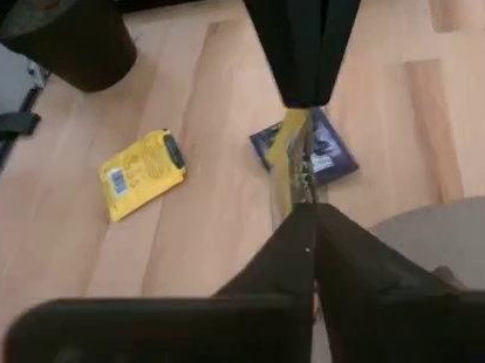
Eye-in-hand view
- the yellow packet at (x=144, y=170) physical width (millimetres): 74
